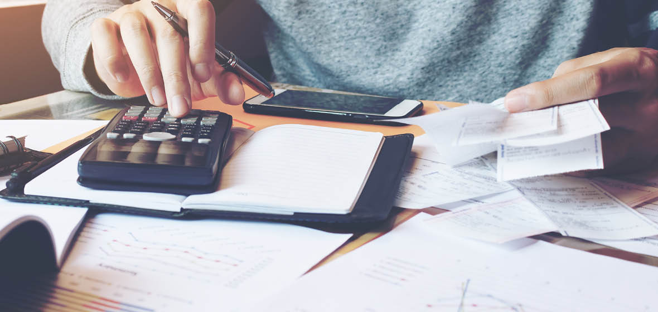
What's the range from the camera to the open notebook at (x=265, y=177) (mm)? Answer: 342 millimeters.
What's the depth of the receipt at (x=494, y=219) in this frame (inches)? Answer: 13 inches.
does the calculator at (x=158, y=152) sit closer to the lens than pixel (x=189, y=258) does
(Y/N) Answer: N.
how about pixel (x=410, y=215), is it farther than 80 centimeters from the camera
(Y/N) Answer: N.
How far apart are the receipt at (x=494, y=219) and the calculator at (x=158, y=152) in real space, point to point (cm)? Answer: 21 centimeters.
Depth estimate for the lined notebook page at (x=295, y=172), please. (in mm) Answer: 348 millimeters.
